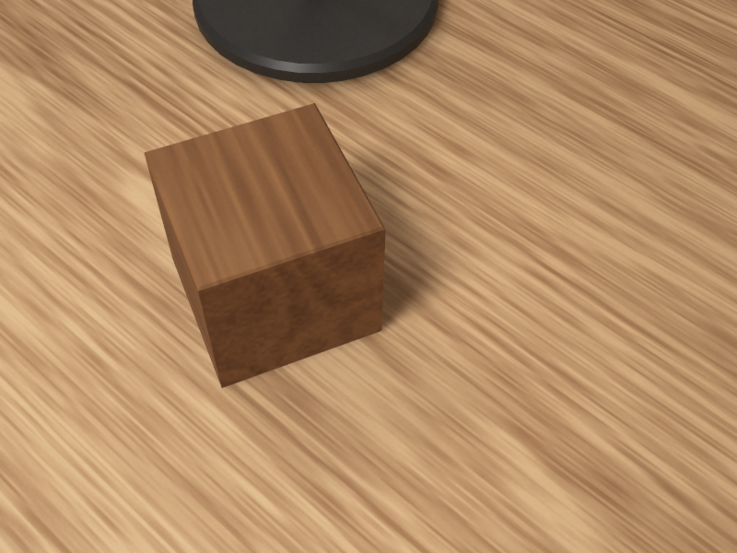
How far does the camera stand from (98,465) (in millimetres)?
218

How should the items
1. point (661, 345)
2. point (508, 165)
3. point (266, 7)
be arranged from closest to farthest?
point (661, 345), point (508, 165), point (266, 7)

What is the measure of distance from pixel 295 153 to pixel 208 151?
0.021 m

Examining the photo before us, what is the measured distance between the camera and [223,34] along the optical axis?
29.7 cm

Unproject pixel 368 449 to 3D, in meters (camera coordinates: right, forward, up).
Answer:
(0.000, 0.222, -0.041)

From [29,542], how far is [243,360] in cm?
6.3

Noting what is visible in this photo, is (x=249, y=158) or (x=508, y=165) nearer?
(x=249, y=158)

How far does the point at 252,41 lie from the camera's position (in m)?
0.295

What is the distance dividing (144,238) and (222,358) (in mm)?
57

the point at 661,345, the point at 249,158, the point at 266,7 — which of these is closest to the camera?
the point at 249,158

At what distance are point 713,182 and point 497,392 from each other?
0.099 m

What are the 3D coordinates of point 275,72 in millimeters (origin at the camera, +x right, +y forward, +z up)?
(-29, 292, 64)

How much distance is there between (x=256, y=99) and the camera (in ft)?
0.956

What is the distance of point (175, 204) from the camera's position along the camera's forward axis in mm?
209

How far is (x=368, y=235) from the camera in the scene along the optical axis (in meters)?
0.205

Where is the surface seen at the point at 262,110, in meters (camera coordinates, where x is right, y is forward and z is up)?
(-0.033, 0.289, 0.052)

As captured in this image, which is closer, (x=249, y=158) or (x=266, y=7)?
(x=249, y=158)

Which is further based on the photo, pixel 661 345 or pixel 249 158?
pixel 661 345

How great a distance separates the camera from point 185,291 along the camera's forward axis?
0.244 m

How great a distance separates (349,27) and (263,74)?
32 mm

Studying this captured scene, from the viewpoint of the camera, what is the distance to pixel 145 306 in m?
0.245

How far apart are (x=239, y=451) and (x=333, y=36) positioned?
0.143 meters

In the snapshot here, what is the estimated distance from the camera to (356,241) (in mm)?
205
